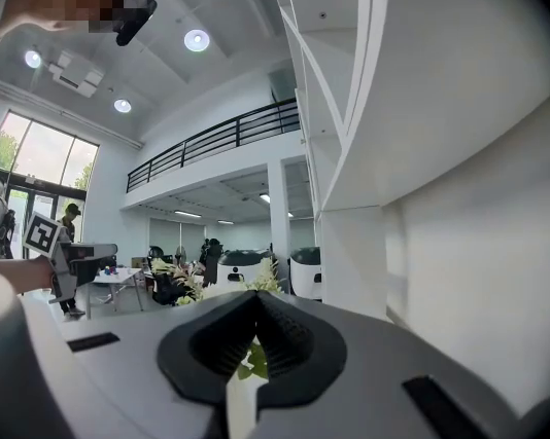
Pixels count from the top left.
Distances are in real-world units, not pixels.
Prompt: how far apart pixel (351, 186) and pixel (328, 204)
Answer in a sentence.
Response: The real-world distance between pixel (351, 186) and pixel (328, 204) is approximately 0.155 m.

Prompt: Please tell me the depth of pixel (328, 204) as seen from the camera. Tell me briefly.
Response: Pixel (328, 204) sits 0.449 m from the camera.

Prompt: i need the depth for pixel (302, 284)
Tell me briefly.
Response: The depth of pixel (302, 284) is 1.236 m.

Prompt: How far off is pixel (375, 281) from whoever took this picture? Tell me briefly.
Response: Pixel (375, 281) appears at a camera distance of 0.479 m.

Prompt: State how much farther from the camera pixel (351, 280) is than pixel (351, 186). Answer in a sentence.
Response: Subtracting the depth of pixel (351, 186) from that of pixel (351, 280) gives 0.203 m.

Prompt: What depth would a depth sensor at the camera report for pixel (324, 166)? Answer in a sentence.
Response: The estimated depth of pixel (324, 166) from the camera is 0.573 m.

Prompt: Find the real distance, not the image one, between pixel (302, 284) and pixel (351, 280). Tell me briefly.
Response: Pixel (302, 284) and pixel (351, 280) sit about 0.807 m from each other.

